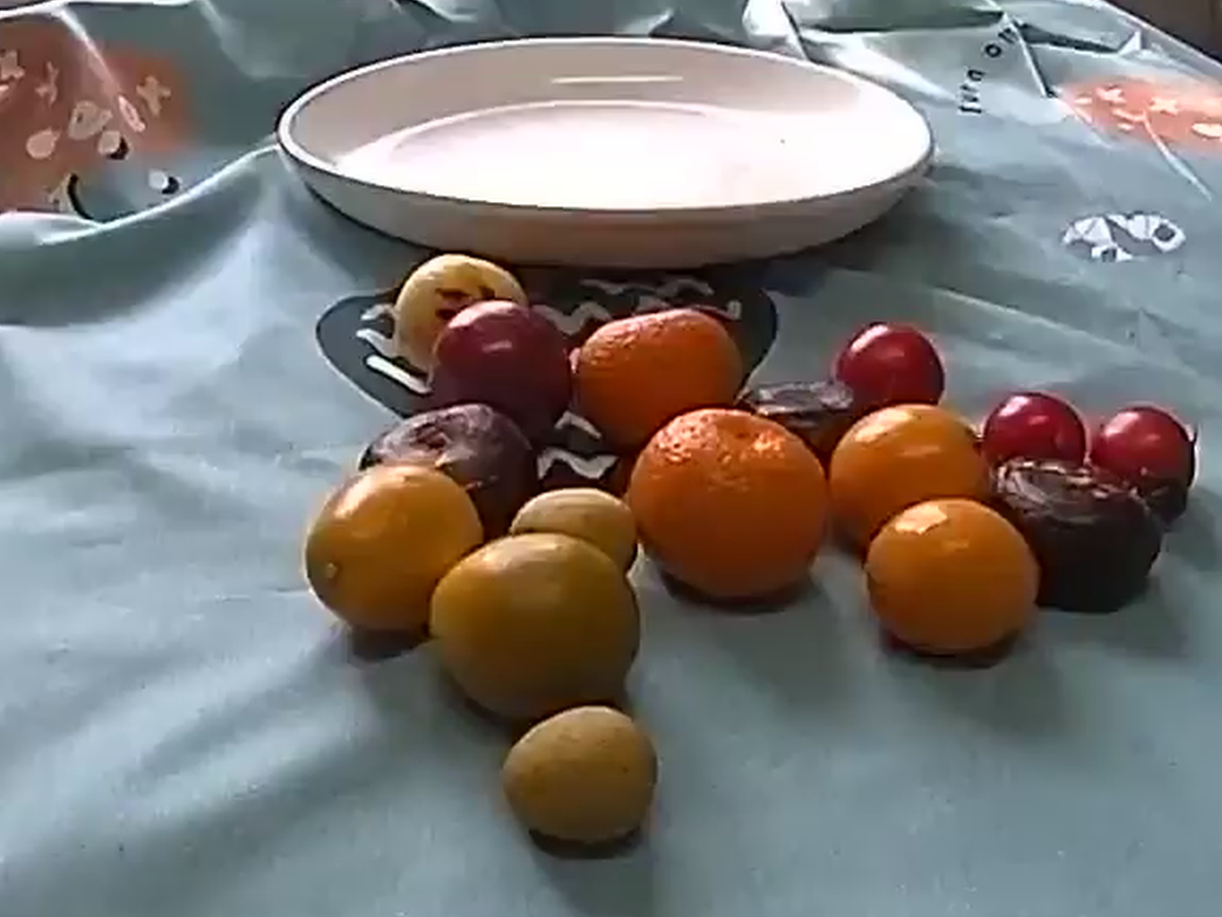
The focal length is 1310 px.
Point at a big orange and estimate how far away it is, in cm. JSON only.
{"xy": [730, 502], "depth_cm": 28.5}
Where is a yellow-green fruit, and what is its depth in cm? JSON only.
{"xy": [576, 770], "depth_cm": 23.7}
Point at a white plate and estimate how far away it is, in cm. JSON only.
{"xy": [566, 146], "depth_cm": 53.7}
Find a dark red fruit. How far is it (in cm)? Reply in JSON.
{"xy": [886, 365], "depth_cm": 35.5}
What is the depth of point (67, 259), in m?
0.431
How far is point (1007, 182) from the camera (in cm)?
49.5
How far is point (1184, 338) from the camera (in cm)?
39.9
